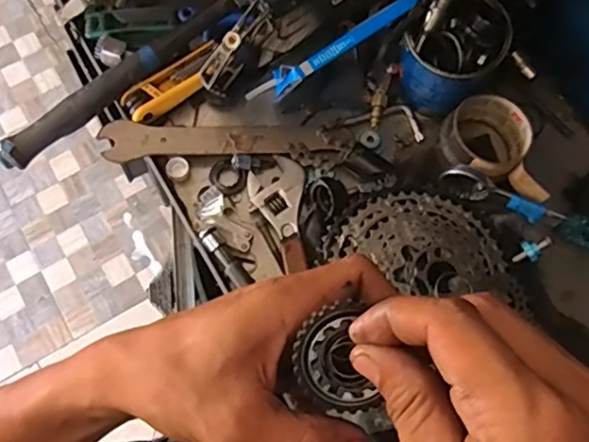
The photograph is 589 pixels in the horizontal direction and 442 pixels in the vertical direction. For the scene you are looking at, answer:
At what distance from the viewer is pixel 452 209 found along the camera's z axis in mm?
593

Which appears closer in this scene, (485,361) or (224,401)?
(485,361)

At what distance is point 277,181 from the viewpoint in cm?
60.6

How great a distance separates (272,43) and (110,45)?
0.576ft

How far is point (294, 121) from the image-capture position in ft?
2.093

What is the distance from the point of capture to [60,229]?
1481 millimetres

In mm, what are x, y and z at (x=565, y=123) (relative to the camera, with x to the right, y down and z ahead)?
(297, -107, 640)

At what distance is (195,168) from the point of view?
24.58 inches

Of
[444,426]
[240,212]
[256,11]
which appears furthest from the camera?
[240,212]

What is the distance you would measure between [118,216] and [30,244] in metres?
0.227

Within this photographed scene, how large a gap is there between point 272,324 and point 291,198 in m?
0.352

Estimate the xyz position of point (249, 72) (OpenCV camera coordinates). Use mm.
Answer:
(-50, -164, 646)

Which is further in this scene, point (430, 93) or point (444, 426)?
point (430, 93)

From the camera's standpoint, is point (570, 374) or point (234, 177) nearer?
point (570, 374)

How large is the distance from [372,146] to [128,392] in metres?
0.427

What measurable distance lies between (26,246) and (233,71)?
3.503ft

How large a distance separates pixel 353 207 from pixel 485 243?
0.445 ft

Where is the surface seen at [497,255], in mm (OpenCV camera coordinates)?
(202, 34, 582)

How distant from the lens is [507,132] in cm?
62.7

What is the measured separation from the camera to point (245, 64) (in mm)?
639

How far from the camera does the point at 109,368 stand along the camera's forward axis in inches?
10.63

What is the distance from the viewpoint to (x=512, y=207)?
0.584 metres

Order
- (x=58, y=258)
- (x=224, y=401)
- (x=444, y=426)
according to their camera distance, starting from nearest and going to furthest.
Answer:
(x=444, y=426), (x=224, y=401), (x=58, y=258)
